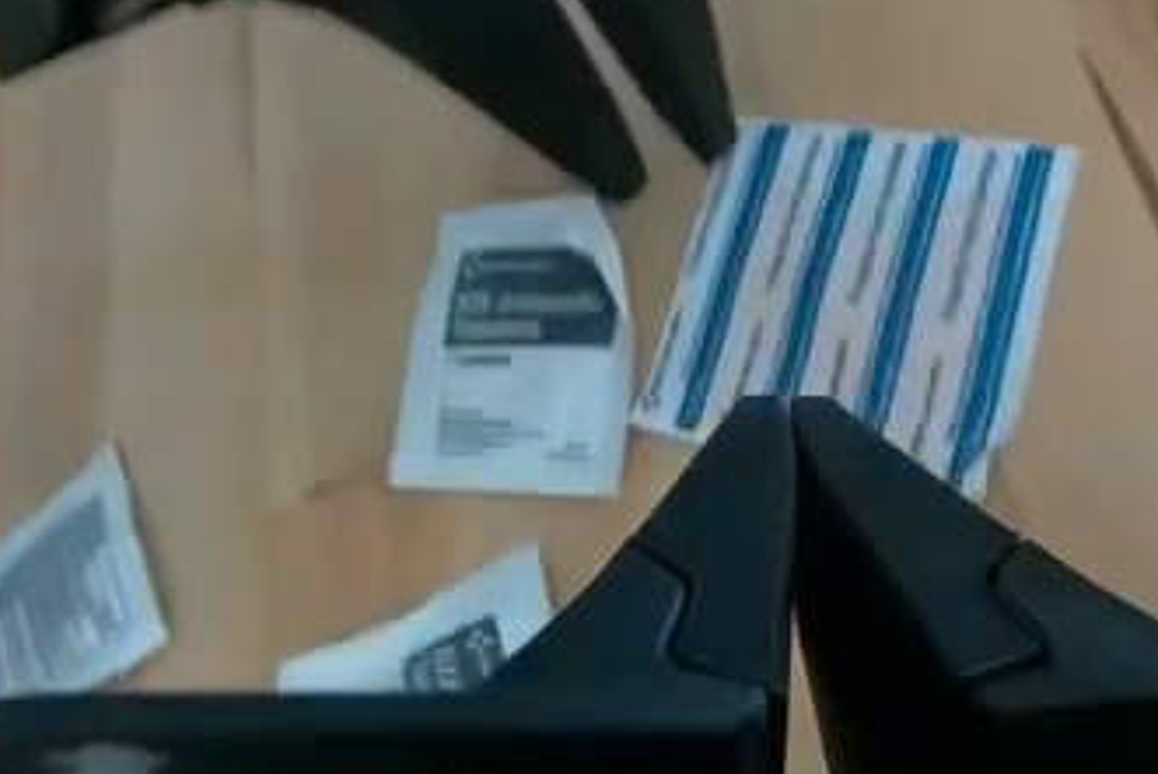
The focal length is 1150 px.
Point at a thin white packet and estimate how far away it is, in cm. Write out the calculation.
Pixel: (523, 344)
Opposite edges: (508, 493), (522, 203)
Apparent size = √((522 - 508)² + (493 - 203)²) = 290 px
True size ≈ 5.6 cm
Distance from the camera = focal length · true size / apparent size = 1150 · 5.6 / 290 = 22.2 cm
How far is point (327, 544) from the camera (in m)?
0.217
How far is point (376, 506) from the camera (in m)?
0.215
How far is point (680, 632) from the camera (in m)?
0.063
